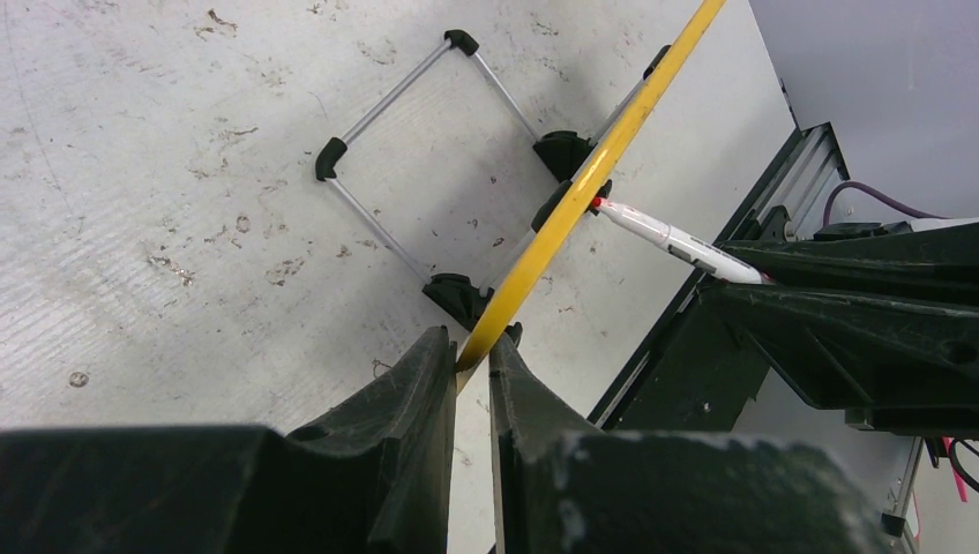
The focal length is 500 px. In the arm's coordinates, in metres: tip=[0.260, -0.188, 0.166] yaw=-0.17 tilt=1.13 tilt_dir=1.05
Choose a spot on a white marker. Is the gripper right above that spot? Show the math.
White marker: at (674, 241)
Going straight down, the gripper lands at: (312, 341)
Offset right in the picture ~ 0.080 m
Offset up in the picture ~ 0.038 m
Picture right, in the arm's axes = (cos(yaw), sin(yaw)) = (cos(-0.17), sin(-0.17)) = (0.986, -0.169)
Picture up, in the arm's axes = (-sin(yaw), cos(yaw)) = (0.169, 0.986)
Move = offset right * picture right + offset up * picture up = 0.080 * (0.986, -0.169) + 0.038 * (0.169, 0.986) = (0.085, 0.024) m
Target = tip + move = (0.260, -0.188) + (0.085, 0.024) = (0.345, -0.164) m
Length of the move = sqrt(0.085**2 + 0.024**2) = 0.088 m
Lined up (within 0.02 m)? 0.088 >= 0.02, so no
